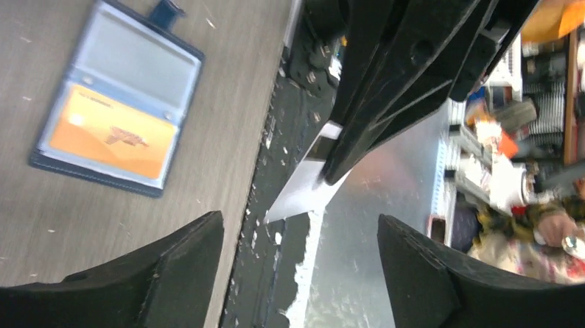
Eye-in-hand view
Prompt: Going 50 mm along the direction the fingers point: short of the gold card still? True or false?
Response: true

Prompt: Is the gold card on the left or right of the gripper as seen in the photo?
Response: left

